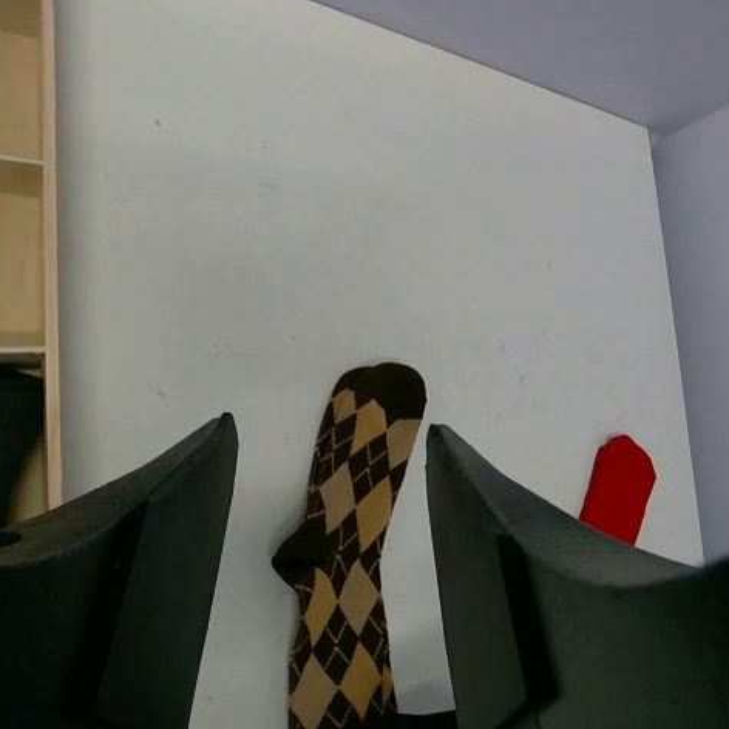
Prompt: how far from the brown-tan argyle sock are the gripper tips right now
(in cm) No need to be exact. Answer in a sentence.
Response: The separation between the fingertips and the brown-tan argyle sock measures 35 cm.

